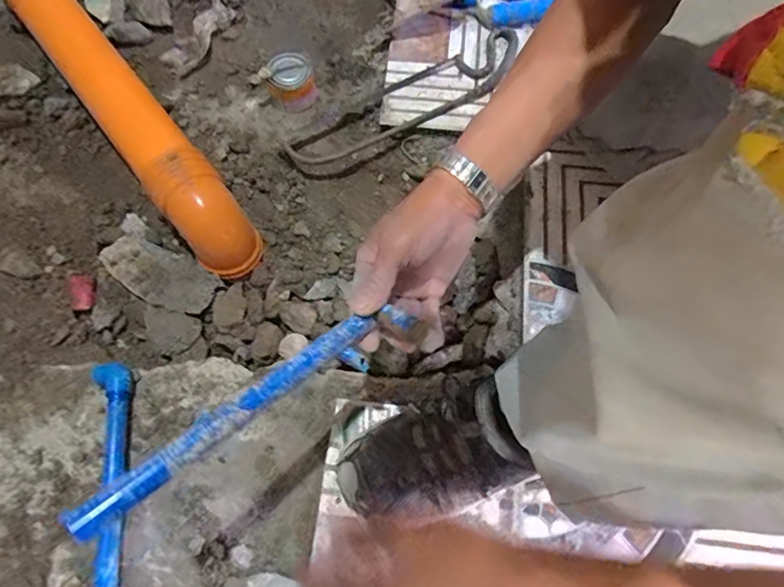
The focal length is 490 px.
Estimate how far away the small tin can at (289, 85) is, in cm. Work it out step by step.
Edges: (292, 51), (292, 111)
Physical size ≈ 9.2 cm
Apparent size = 111 − 51 = 60 px
Depth = focal length × physical size ÷ apparent size = 490 × 9.2 ÷ 60 = 75.1 cm
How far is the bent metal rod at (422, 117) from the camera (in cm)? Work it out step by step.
Edges: (293, 163), (518, 38)
Physical size ≈ 38.5 cm
Apparent size = √((518 − 293)² + (163 − 38)²) = 257 px
Depth = focal length × physical size ÷ apparent size = 490 × 38.5 ÷ 257 = 73.4 cm
